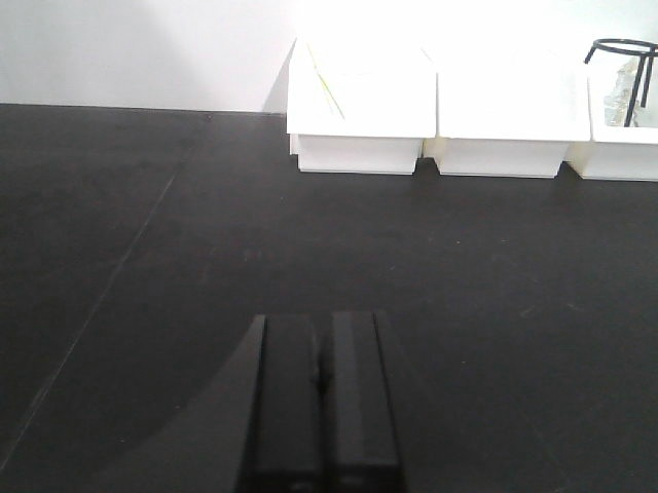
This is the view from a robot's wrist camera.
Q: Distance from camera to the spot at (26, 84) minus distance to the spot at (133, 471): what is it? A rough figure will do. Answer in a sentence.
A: From the viewpoint, the spot at (26, 84) is farther than the spot at (133, 471) by approximately 68cm.
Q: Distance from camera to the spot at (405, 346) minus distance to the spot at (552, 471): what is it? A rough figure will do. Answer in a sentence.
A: From the viewpoint, the spot at (405, 346) is farther than the spot at (552, 471) by approximately 7cm.
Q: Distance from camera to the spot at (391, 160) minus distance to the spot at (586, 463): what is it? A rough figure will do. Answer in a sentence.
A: From the viewpoint, the spot at (391, 160) is farther than the spot at (586, 463) by approximately 29cm.
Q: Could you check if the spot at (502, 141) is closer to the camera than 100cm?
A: yes
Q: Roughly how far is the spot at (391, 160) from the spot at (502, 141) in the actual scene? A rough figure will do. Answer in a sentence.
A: Measured point to point, the spot at (391, 160) and the spot at (502, 141) are 12cm apart.
